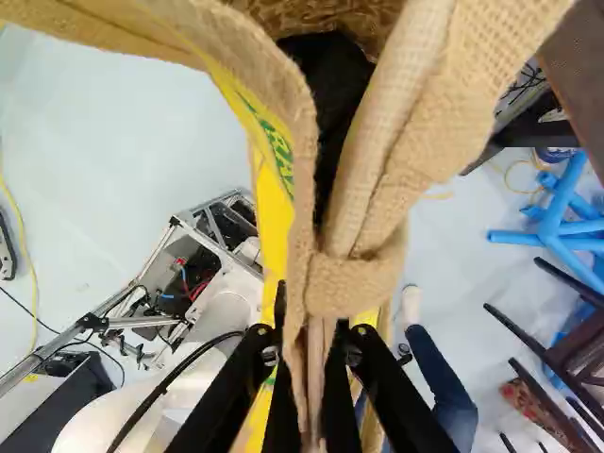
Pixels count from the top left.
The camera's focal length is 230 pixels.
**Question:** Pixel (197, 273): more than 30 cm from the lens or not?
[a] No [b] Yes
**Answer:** b

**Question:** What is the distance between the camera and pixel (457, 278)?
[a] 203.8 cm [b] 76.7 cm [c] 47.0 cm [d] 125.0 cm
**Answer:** d

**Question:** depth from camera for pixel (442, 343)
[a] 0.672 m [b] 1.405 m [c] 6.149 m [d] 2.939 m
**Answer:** b

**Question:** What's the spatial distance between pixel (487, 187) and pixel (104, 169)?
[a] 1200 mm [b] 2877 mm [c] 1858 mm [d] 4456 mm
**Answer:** c

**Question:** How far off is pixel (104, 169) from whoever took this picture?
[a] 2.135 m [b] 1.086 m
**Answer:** b

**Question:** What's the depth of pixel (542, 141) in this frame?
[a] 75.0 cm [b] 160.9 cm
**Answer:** a

